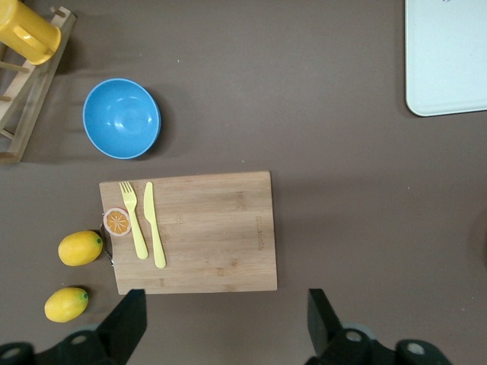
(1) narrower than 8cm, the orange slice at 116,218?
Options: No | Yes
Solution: Yes
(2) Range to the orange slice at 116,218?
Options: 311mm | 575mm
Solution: 575mm
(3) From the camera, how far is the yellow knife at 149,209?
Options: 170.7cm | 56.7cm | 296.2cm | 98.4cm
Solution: 56.7cm
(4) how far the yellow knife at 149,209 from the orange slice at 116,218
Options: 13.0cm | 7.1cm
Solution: 7.1cm
